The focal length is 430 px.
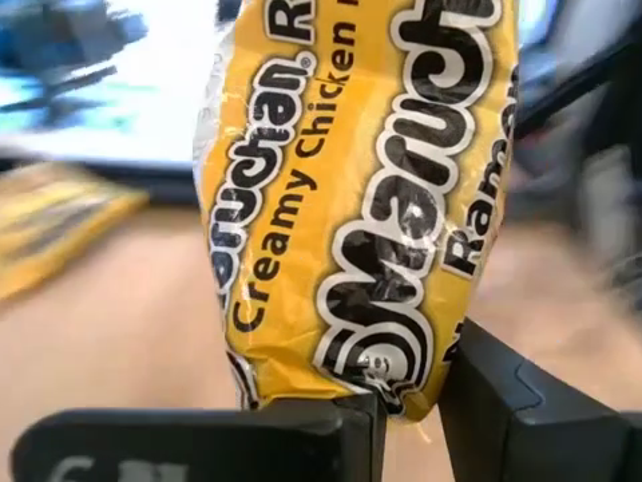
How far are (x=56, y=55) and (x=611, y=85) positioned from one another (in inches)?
93.71

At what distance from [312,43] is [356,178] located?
2.9 cm

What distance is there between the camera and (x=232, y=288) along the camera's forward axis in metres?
0.08

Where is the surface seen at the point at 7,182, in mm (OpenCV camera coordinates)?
(-297, -55, 445)

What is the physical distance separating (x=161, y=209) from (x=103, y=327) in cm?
17.5

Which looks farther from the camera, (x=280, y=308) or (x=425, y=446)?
(x=425, y=446)

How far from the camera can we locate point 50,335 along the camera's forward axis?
1.146ft

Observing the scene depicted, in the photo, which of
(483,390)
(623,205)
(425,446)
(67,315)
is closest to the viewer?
(483,390)

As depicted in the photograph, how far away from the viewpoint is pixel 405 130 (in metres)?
0.08

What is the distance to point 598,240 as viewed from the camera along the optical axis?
493 mm

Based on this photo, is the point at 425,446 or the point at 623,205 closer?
the point at 425,446

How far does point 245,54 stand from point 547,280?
1.571ft

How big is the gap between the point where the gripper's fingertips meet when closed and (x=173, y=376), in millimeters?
268

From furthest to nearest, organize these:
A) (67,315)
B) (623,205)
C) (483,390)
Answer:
(623,205)
(67,315)
(483,390)

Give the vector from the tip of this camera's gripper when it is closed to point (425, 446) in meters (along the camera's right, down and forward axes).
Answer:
(0.053, 0.126, 0.191)

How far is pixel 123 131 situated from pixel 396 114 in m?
0.61

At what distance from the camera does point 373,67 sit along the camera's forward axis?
83mm

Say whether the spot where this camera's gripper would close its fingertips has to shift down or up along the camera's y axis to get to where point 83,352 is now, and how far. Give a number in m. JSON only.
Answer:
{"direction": "down", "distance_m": 0.063}

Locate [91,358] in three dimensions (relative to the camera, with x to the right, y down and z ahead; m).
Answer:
(-0.167, 0.086, 0.335)

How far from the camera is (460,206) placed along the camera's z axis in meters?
0.08

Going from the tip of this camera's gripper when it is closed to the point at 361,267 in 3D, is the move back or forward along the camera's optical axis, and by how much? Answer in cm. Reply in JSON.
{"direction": "back", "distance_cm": 3.3}

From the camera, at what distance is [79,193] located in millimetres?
448

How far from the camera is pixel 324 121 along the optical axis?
8.2 centimetres

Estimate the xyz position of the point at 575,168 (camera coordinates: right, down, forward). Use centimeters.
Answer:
(32.2, -9.3, 51.4)

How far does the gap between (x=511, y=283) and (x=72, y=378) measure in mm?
411

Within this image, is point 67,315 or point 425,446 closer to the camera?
point 425,446

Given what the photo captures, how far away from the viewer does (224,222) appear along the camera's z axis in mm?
80
